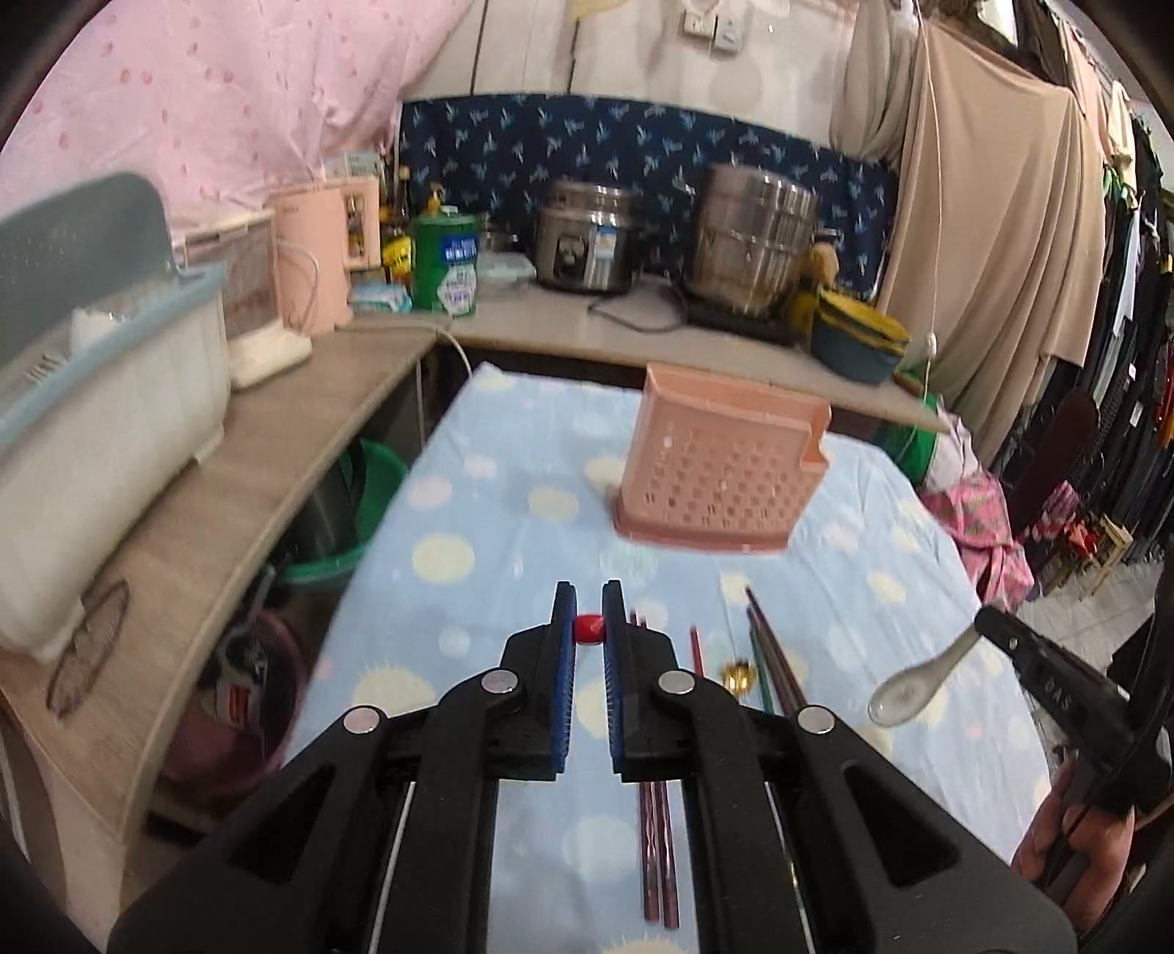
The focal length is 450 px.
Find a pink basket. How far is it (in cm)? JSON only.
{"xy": [727, 465], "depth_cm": 36.2}
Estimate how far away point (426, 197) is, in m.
0.95
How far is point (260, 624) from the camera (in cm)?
47.3
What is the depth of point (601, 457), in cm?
50.4
